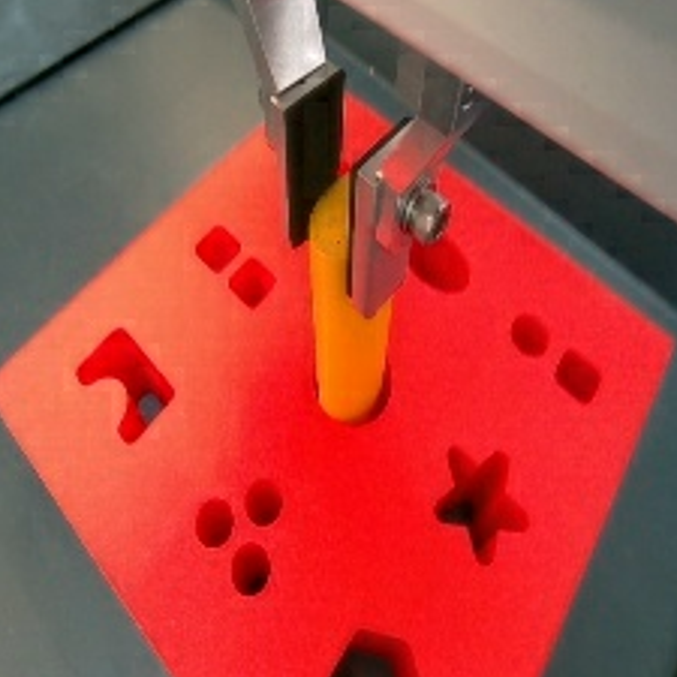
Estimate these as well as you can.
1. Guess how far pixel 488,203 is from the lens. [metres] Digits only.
0.261
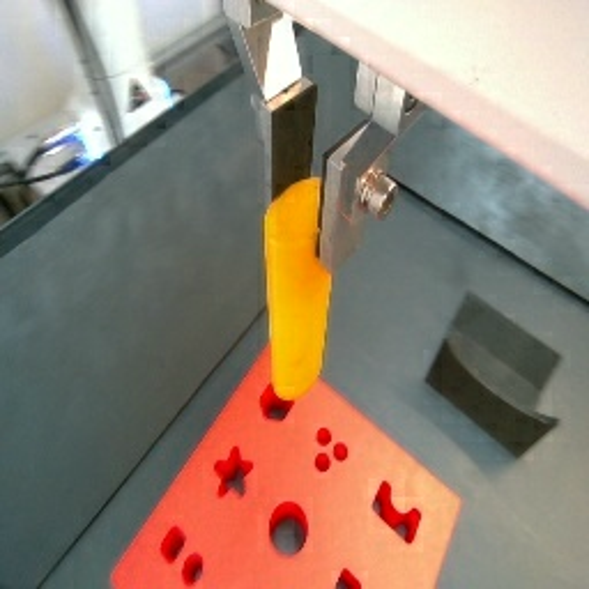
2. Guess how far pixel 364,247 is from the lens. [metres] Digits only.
0.556
